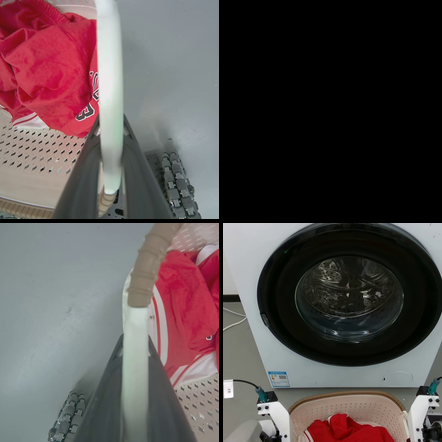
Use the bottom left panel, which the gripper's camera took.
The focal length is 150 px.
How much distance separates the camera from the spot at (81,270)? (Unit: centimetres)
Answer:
Approx. 41.6 centimetres.
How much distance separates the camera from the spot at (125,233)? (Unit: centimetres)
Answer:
Approx. 39.2 centimetres.
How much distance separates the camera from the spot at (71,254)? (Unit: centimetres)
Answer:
Approx. 41.3 centimetres.
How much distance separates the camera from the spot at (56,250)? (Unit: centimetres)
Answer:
Approx. 41.6 centimetres.
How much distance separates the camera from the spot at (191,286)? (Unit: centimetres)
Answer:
Approx. 19.2 centimetres.
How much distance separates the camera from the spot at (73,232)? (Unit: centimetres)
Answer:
Approx. 40.8 centimetres.
